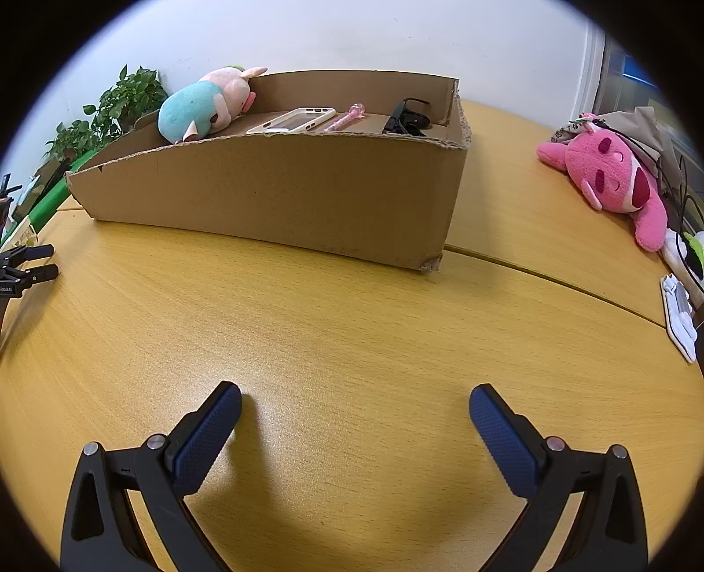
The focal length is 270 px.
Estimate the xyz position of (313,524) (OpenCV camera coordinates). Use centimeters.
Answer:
(-1.6, 8.7, 8.0)

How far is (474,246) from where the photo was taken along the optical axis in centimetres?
17.3

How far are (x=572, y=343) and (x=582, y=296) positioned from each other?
0.052m

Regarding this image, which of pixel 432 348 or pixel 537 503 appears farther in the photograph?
pixel 432 348

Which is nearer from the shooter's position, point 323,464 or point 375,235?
point 323,464

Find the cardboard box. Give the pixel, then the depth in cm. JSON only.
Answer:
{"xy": [281, 193], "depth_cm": 13.1}

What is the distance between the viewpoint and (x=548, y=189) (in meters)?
0.246

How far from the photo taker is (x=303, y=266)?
6.32 inches

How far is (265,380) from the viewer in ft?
0.388

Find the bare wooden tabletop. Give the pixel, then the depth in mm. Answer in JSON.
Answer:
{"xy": [352, 317], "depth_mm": 139}

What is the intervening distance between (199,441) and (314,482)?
49 mm

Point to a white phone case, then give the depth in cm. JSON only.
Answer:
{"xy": [292, 119], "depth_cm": 33.8}

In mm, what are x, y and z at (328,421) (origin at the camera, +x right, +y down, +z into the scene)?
(-11, 49, 107)

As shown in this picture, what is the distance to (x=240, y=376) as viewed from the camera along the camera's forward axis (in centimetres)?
11.9

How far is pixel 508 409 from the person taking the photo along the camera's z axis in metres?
0.081

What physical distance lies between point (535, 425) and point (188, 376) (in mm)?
175

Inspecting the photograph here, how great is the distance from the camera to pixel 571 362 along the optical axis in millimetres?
119

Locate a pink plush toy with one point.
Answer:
(611, 176)

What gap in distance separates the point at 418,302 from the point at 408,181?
6.6cm

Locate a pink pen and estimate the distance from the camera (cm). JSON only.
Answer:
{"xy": [345, 116], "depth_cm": 30.2}

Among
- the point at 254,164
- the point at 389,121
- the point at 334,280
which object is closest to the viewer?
the point at 254,164

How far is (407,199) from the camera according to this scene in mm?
115
